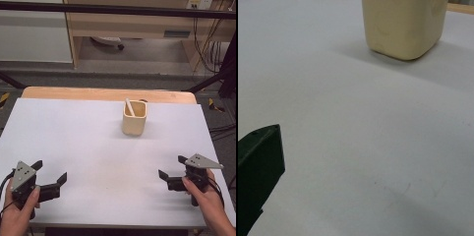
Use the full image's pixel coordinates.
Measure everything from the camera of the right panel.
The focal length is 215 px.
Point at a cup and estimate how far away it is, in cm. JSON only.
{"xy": [403, 26], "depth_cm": 22.6}
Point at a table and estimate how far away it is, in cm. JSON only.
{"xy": [302, 98], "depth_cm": 23.4}
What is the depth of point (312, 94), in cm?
23.7
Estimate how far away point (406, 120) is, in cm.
19.5
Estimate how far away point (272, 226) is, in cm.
14.1
